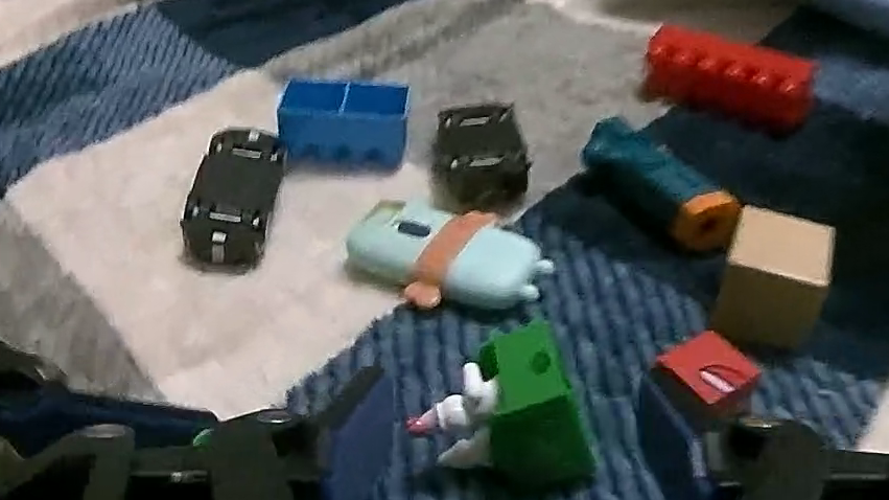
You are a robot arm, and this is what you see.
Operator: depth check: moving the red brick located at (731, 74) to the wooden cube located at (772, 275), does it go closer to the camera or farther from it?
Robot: Closer.
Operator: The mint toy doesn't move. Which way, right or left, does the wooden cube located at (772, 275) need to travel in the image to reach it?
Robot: Left.
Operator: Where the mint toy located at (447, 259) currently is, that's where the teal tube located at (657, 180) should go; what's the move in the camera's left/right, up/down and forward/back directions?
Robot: 6.6 centimeters to the left, 2.4 centimeters down and 2.7 centimeters back.
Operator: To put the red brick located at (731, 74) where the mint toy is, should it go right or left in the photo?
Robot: Left.
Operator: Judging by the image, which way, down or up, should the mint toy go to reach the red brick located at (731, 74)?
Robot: Up.
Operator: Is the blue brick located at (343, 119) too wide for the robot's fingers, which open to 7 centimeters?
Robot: No.
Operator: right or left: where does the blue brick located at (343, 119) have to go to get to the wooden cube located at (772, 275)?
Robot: Right.
